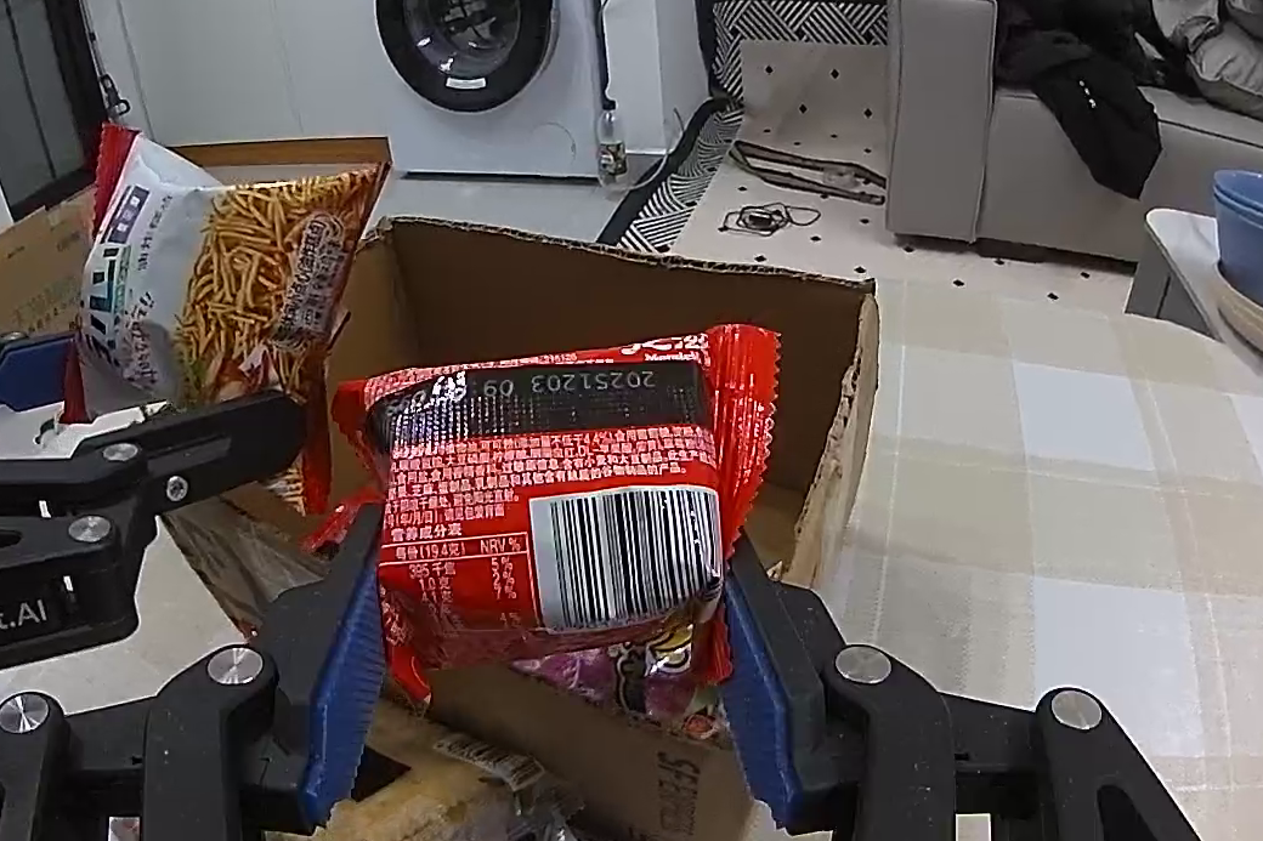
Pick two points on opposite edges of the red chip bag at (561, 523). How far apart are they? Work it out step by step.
True span: about 5.3 cm
Endpoints: (380, 548), (753, 497)
Span in pixels = sqrt((753 - 380)^2 + (548 - 497)^2) = 376 px
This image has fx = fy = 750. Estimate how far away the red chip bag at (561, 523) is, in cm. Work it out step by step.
Distance from the camera = focal length * true span / span in pixels = 750 * 5.3 / 376 = 10.6 cm
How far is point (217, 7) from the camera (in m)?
2.37
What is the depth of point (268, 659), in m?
0.07
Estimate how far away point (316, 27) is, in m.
2.23
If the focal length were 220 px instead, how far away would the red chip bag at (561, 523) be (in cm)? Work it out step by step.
Distance from the camera = focal length * true span / span in pixels = 220 * 5.3 / 376 = 3.1 cm
